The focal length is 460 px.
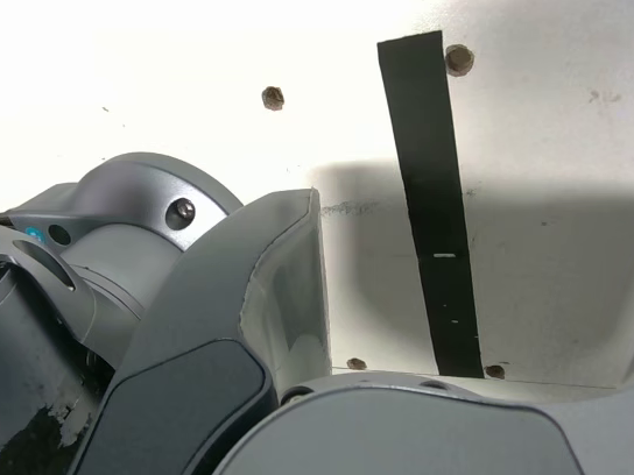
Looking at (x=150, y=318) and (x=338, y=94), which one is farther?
(x=338, y=94)

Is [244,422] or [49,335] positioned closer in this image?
[244,422]

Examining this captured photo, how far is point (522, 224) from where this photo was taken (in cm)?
16.0

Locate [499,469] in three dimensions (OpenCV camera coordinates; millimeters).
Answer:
(20, 26, 50)

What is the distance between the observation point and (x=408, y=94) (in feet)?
0.48

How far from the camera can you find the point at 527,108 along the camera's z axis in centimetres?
13.9

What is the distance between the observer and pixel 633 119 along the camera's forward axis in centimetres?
13.2

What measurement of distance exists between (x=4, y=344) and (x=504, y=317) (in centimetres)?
17.2

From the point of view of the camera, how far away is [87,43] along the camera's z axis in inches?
6.85

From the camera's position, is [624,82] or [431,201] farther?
[431,201]

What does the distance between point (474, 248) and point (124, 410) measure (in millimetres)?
138

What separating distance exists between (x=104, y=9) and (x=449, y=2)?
4.80 inches

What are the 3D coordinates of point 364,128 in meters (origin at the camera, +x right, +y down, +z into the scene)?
(0.016, -0.038, 0.159)

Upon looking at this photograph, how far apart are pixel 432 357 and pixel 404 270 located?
0.165 ft

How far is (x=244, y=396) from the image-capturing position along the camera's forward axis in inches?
2.58

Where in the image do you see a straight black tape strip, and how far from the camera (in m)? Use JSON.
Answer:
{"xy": [429, 200], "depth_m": 0.166}

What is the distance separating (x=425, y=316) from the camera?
196mm

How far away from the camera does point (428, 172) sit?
16.0cm
